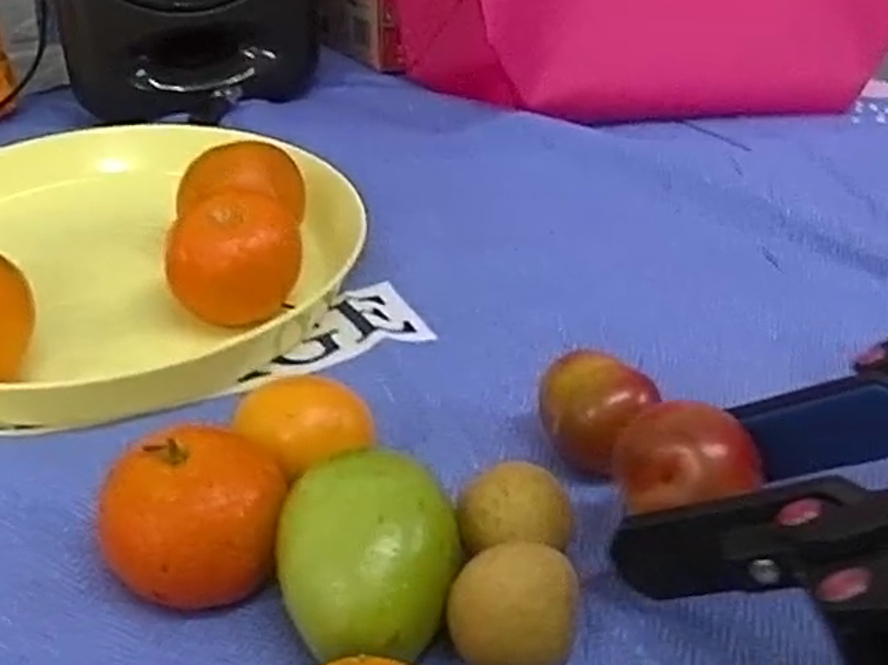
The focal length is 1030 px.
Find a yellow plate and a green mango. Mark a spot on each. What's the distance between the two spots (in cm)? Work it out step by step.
Yellow plate: at (77, 377), depth ≈ 28.1 cm
Green mango: at (369, 548), depth ≈ 18.8 cm
Difference in the image plane ≈ 9.1 cm
Depth difference = 28.1 - 18.8 = 9.3 cm
Straight-line distance = √(difference in the image plane² + depth difference²) = √(9.1² + 9.3²) = 13.0 cm
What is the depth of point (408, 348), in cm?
29.8
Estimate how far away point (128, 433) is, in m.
0.262
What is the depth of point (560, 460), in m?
0.254
